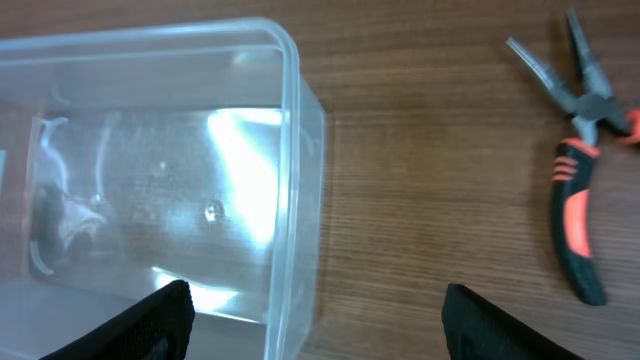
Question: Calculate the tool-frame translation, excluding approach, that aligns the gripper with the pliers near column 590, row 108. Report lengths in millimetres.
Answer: 156 mm to the right and 31 mm up

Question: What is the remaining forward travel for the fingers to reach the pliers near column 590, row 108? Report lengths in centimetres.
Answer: Around 11.3 cm

